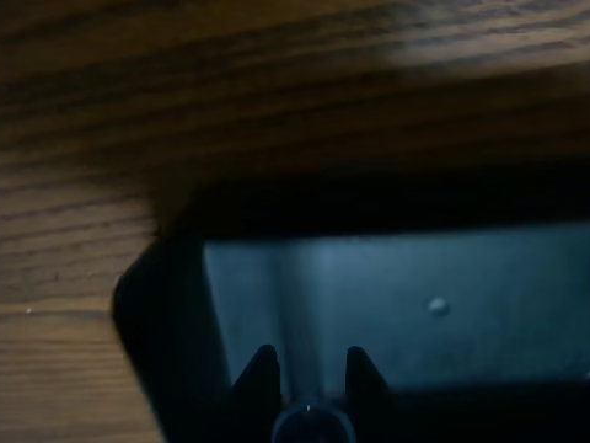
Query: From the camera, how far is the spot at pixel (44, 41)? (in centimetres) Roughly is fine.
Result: 10 centimetres.
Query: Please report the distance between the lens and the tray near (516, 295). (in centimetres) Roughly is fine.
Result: 13 centimetres.
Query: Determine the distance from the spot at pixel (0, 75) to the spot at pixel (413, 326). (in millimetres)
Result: 142 millimetres.
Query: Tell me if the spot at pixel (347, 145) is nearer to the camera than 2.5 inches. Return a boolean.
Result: False
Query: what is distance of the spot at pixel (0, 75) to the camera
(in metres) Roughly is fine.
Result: 0.10 metres.
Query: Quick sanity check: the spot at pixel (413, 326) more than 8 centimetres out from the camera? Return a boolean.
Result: True
